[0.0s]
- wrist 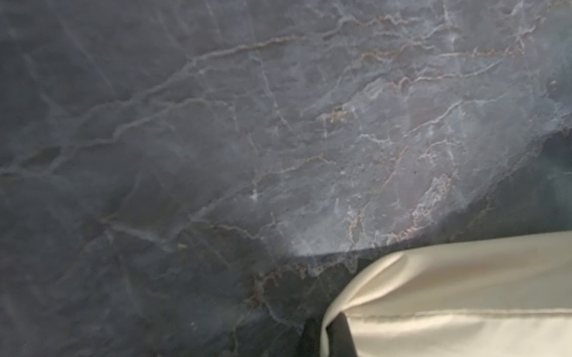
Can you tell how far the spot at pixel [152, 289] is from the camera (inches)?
3.1in
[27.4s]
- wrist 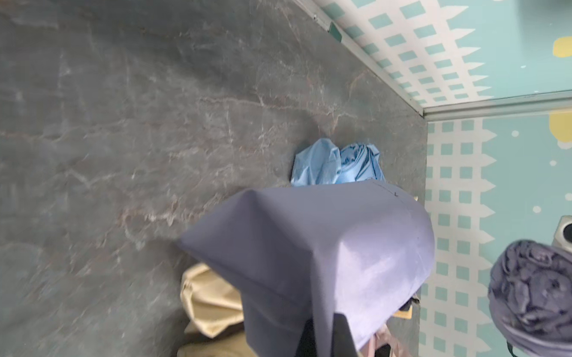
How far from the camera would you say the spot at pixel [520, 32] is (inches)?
15.8in
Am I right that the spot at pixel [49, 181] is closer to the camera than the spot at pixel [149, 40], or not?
yes
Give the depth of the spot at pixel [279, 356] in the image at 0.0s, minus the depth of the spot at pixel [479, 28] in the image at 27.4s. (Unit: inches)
-12.2in
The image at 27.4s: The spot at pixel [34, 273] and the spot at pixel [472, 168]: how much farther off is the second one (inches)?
19.8in
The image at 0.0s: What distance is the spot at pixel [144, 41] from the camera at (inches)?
2.8in
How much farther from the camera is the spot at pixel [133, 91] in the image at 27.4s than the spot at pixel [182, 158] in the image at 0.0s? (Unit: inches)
5.4in
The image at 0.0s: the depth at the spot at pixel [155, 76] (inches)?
2.8in
